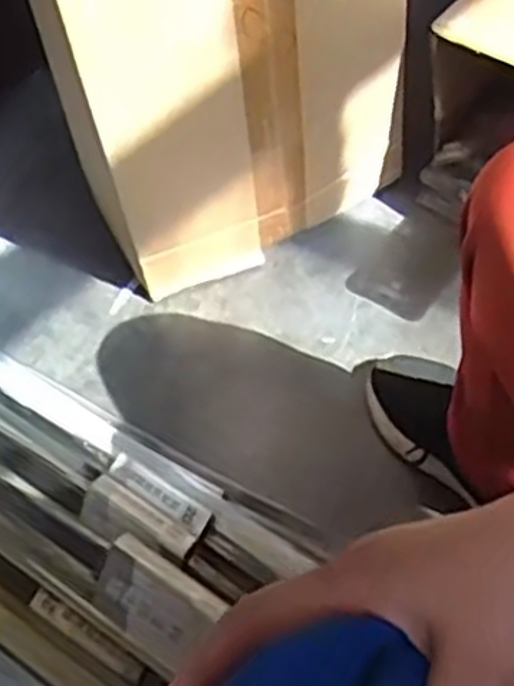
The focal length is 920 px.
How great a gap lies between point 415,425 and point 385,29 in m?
0.392

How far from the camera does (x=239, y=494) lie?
2.795 feet

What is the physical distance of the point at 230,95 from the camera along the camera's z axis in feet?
2.711

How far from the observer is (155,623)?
2.238ft

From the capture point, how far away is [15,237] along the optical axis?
3.594 ft

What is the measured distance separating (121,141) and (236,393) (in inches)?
11.73

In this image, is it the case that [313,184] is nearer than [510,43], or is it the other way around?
[510,43]

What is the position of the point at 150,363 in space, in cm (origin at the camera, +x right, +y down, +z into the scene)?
(-11.2, 2.0, 99.7)

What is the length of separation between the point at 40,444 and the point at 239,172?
0.318 metres

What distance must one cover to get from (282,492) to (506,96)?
496 millimetres

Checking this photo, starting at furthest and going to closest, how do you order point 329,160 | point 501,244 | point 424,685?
point 329,160
point 501,244
point 424,685

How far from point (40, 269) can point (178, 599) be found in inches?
20.04

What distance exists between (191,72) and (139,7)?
0.246ft

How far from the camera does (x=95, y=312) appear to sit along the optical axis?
1033 mm

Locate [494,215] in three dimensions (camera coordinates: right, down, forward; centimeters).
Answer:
(12.5, -6.6, 47.4)

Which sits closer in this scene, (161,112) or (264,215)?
(161,112)

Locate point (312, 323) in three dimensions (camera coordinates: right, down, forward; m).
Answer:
(0.059, -0.021, 0.980)

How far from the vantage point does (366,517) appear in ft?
2.904

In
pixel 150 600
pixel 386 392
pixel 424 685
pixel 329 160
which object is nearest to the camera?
pixel 424 685

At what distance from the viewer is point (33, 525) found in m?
0.733

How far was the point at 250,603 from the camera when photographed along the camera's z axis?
0.315 m

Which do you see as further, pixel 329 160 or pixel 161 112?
pixel 329 160

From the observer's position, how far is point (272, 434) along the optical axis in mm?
947
